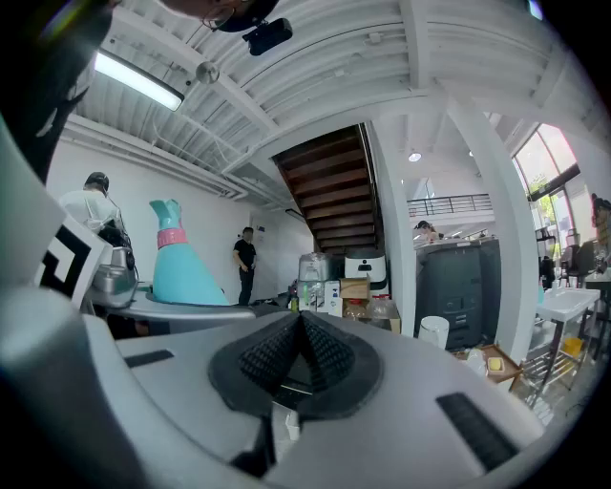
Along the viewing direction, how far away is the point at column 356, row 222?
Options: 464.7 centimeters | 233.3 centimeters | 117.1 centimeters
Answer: 233.3 centimeters
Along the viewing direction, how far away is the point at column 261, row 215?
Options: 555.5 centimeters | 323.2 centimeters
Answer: 323.2 centimeters
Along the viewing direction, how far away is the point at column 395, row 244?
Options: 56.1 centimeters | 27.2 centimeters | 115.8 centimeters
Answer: 115.8 centimeters
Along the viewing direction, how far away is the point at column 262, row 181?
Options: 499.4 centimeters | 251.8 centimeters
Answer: 251.8 centimeters
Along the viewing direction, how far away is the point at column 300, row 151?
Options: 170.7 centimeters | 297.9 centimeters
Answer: 170.7 centimeters
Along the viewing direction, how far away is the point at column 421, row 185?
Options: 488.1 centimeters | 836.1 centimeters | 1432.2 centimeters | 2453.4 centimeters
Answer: 488.1 centimeters
